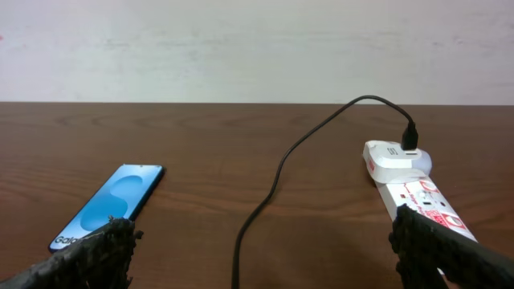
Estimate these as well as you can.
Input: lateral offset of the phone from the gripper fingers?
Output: Left 180 millimeters.
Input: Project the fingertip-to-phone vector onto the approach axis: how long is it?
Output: 211 millimeters.
